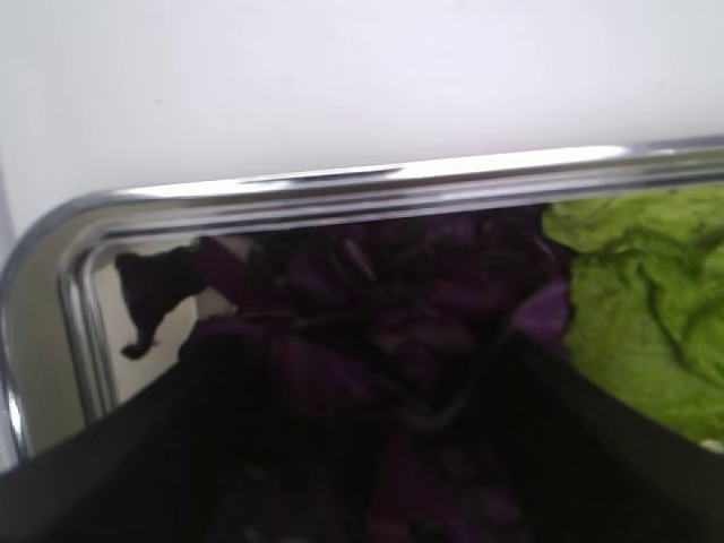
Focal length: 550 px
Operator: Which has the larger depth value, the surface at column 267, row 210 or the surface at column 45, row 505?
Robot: the surface at column 267, row 210
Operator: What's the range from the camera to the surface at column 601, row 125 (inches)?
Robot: 5.5 inches
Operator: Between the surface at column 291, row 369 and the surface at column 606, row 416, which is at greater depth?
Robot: the surface at column 291, row 369
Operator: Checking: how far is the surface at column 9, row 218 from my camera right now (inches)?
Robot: 5.4 inches
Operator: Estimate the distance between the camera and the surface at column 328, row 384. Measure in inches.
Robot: 4.5 inches
